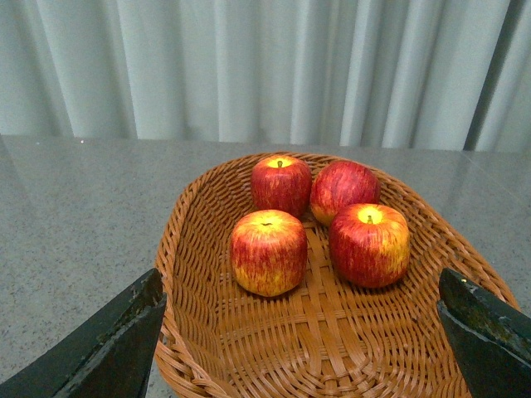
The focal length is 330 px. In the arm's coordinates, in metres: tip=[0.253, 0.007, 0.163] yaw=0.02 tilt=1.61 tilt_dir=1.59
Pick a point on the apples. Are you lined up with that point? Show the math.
Apples: at (268, 251)
Where the gripper would land if it went straight down: below the picture
Error right in the picture ≈ -0.005 m
Error up in the picture ≈ 0.124 m
Picture right, in the arm's axes = (cos(yaw), sin(yaw)) = (cos(0.02), sin(0.02)) = (1.000, 0.020)
Picture up, in the arm's axes = (-sin(yaw), cos(yaw)) = (-0.020, 1.000)
Move = error right × picture right + error up × picture up = -0.005 × (1.000, 0.020) + 0.124 × (-0.020, 1.000) = (-0.007, 0.124) m
Goal = tip + move = (0.253, 0.007) + (-0.007, 0.124) = (0.246, 0.131) m
Distance to move = √((-0.007)² + 0.124²) = 0.124 m
Lined up (within 0.02 m)? 0.124 ≥ 0.02, so no
